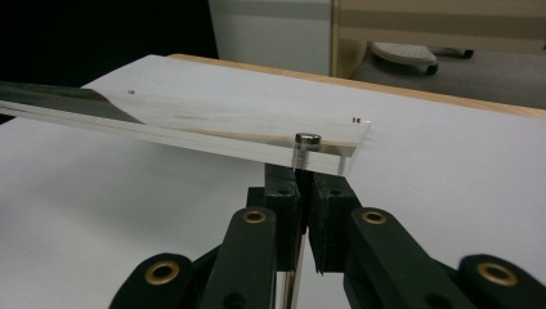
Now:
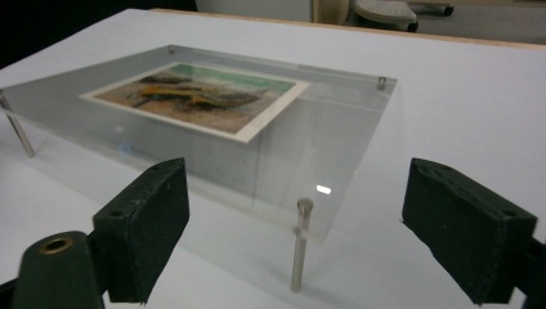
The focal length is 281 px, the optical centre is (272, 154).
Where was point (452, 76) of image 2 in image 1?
[530, 164]
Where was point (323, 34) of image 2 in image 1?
[361, 96]
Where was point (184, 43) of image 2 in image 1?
[206, 98]
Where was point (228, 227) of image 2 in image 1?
out of view
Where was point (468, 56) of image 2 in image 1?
[542, 135]
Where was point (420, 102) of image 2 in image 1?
[496, 200]
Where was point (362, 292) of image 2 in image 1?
out of view
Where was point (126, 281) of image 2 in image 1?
on the gripper
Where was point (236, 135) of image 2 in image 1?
moved
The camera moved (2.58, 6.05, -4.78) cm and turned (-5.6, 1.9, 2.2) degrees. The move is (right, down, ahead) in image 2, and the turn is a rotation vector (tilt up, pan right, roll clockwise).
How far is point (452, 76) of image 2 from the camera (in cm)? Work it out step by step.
In image 1: (530, 164)
Lens distortion: small
Without the rotation = (530, 164) rotated by (5.6, -1.9, -2.2) degrees = (514, 127)
Disparity in x = 514 - 452 = 62 px
Pixels from centre = 514 - 272 = 242 px
Depth = (focal length · move right - pixels from centre · move ahead) / disparity = (281 · 2.58 - 242 · (-4.78)) / 62 = (724.98 - (-1156.76)) / 62 = 1881.74 / 62 = 30.4 cm
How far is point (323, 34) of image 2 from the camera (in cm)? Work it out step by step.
In image 1: (361, 96)
Lens distortion: small
Without the rotation = (361, 96) rotated by (5.6, -1.9, -2.2) degrees = (350, 64)
Disparity in y = 64 - 34 = 30 px
Pixels from centre = 64 - 154 = -90 px
Depth = (focal length · move down - pixels from centre · move ahead) / disparity = (281 · 6.05 - (-90) · (-4.78)) / 30 = (1700.05 - 430.2) / 30 = 1269.85 / 30 = 42.3 cm
